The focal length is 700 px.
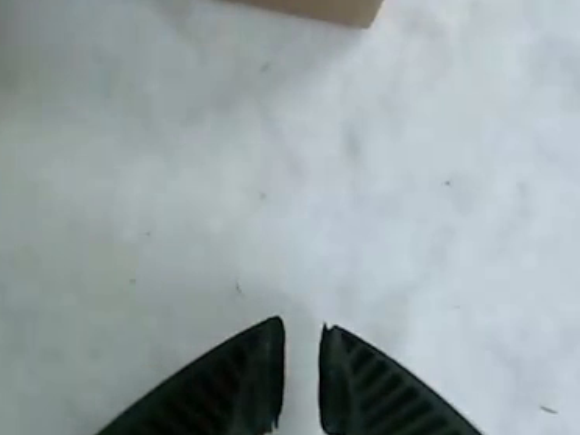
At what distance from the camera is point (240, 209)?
0.145m

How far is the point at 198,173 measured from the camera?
0.480 feet

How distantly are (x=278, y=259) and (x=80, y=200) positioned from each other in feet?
0.137

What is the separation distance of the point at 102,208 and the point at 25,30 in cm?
4.0

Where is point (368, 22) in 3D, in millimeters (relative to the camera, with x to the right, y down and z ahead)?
(16, -40, 147)

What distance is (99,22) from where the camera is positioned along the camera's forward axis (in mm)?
151

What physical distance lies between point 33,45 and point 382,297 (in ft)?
0.287

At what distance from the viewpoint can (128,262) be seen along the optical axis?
144mm

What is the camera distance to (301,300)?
0.142 m

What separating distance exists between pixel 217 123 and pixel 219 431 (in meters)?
0.067

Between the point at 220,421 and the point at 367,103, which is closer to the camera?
the point at 220,421

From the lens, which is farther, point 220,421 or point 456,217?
point 456,217

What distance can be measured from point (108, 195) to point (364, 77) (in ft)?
0.191

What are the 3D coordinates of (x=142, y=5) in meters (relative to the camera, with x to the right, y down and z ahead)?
(-0.030, -0.044, 0.152)

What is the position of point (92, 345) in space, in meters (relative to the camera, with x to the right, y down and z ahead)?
(-0.039, 0.026, 0.141)

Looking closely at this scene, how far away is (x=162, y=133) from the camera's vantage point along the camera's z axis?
14.8cm

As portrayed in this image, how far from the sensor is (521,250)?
14.4 cm

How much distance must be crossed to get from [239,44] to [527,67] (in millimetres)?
61

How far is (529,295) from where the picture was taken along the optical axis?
14.2cm

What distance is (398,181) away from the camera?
14.6cm
